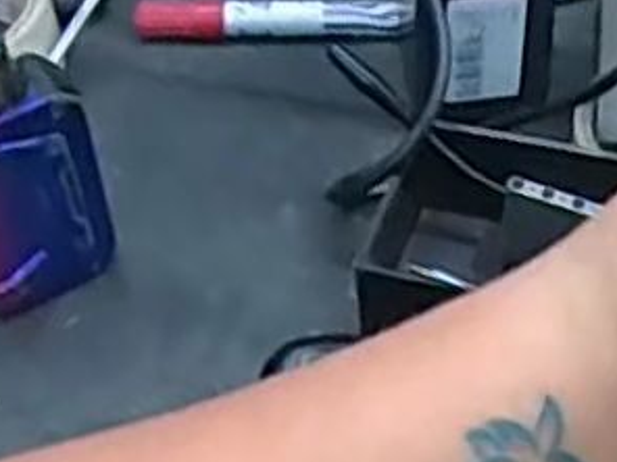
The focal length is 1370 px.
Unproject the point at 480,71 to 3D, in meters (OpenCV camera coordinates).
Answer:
(0.067, -0.062, 0.532)

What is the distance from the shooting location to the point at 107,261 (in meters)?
0.513

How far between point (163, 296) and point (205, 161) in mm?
71

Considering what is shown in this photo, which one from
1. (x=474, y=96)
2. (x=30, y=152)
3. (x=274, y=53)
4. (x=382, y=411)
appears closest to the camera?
(x=382, y=411)

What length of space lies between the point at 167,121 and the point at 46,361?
12.2cm

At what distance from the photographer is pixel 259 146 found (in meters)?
0.552

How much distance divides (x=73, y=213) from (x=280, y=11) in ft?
0.523

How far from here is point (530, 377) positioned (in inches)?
11.17

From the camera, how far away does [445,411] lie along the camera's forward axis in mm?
281

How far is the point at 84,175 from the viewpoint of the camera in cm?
48.0

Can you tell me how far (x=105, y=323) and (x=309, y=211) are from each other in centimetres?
8.9

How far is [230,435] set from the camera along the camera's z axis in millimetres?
283

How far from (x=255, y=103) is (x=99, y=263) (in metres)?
0.107

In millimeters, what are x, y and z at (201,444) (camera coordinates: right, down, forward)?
(-22, 44, 283)

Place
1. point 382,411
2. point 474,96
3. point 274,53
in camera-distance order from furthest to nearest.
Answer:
point 274,53
point 474,96
point 382,411

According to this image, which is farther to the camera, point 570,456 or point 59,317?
point 59,317

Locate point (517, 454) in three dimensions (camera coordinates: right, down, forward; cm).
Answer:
(4.3, 4.6, 28.2)

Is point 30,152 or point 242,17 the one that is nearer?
point 30,152

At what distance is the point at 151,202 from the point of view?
532 mm

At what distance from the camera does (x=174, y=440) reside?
11.27 inches

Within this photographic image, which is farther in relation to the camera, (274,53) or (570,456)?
(274,53)

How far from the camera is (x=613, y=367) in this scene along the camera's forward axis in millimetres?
285

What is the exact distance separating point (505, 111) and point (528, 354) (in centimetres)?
26.8
